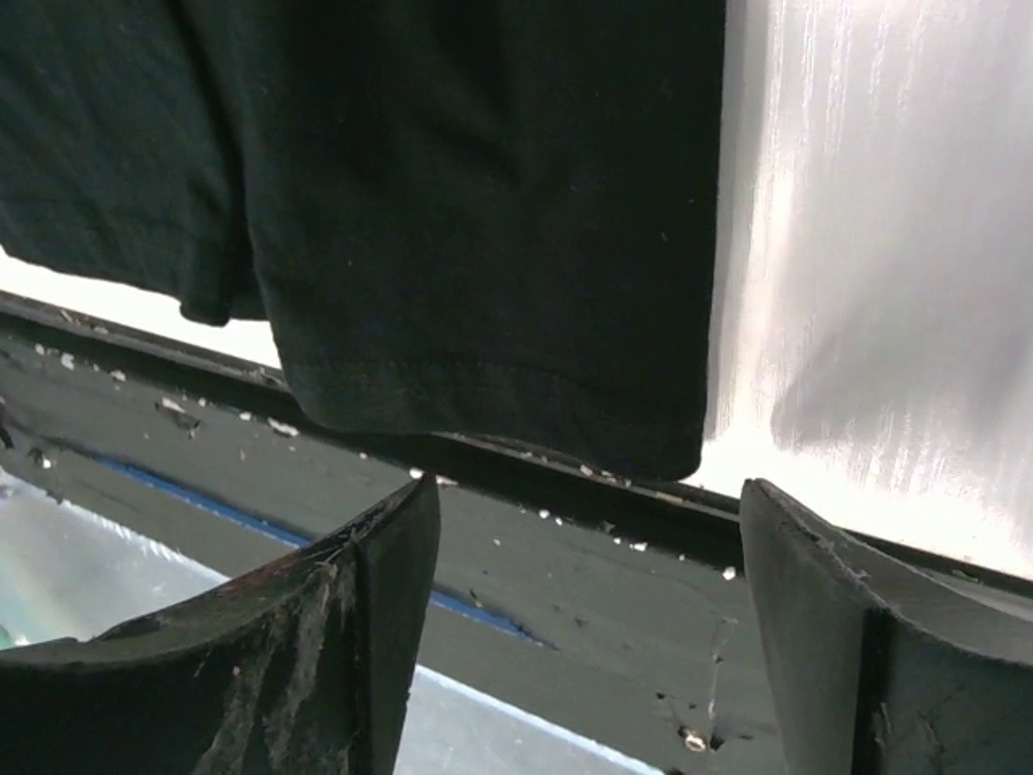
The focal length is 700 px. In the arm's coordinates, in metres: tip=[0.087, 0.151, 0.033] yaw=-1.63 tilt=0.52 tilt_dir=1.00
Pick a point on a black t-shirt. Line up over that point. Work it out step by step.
Black t-shirt: at (404, 176)
Spot straight below the gripper: (613, 455)
Offset right in the image ≈ -0.049 m
Offset up in the image ≈ 0.055 m
Image right, in the arm's axes = (cos(yaw), sin(yaw)) = (cos(-1.63), sin(-1.63)) = (-0.059, -0.998)
Image up, in the arm's axes = (-sin(yaw), cos(yaw)) = (0.998, -0.059)
Move = offset right × image right + offset up × image up = -0.049 × (-0.059, -0.998) + 0.055 × (0.998, -0.059) = (0.058, 0.046) m
Target = tip + move = (0.087, 0.151) + (0.058, 0.046) = (0.145, 0.197) m
Length of the move = √(0.058² + 0.046²) = 0.074 m
Lined up before the move (within 0.02 m)? 0.074 ≥ 0.02, so no
